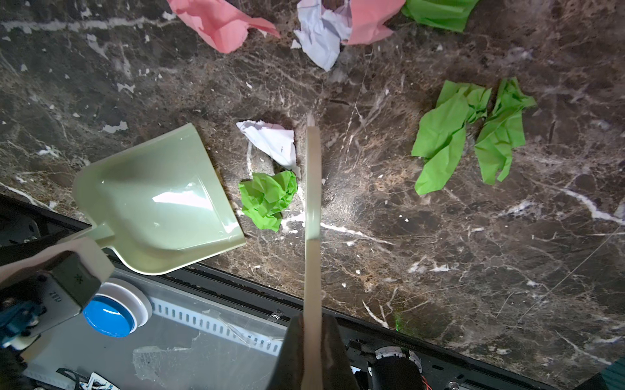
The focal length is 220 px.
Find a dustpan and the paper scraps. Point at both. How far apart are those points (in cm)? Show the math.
Dustpan: at (159, 199), depth ≈ 23.8 cm
Paper scraps: at (267, 197), depth ≈ 20.8 cm
Difference across the image ≈ 12.3 cm
Depth difference = 23.8 − 20.8 = 3.0 cm
Straight-line distance = √(difference across the image² + depth difference²) = √(12.3² + 3.0²) = 12.7 cm
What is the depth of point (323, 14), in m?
0.15
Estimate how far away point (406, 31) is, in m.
0.17
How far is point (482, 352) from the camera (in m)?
0.29
